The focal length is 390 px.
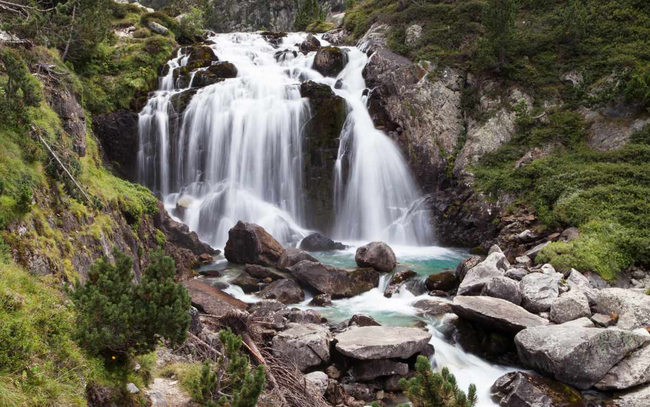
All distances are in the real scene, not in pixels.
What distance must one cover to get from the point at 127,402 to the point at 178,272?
9754mm

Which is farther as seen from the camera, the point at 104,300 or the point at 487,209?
the point at 487,209

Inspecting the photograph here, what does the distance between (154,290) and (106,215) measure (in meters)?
7.38

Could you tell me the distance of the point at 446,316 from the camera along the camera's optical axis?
10867 millimetres

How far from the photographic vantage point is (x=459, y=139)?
24344mm

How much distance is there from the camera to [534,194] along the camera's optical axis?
18.0 meters

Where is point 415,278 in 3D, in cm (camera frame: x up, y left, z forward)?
(-269, -323, 1413)

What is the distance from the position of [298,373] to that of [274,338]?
1804 millimetres

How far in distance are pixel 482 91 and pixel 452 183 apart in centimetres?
702

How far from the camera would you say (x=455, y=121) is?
2511 centimetres

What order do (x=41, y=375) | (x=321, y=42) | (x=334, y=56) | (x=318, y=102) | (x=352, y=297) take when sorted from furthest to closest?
(x=321, y=42)
(x=334, y=56)
(x=318, y=102)
(x=352, y=297)
(x=41, y=375)

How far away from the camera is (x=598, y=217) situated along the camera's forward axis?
1477 centimetres

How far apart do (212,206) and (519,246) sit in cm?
1513

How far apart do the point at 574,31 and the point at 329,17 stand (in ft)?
158

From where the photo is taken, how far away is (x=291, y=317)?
1025 cm

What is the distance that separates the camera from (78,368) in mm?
4254

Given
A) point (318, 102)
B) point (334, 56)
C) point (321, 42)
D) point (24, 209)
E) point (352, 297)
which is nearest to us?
point (24, 209)

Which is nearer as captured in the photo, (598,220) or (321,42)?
(598,220)

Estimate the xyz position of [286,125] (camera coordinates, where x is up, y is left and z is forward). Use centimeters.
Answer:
(474, 234, 2388)

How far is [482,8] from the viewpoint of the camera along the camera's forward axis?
27891mm

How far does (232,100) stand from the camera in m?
24.7

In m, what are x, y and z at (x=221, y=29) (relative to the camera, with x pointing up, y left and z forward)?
(30.91, 18.47, 70.25)

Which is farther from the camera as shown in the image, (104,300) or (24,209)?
(24,209)
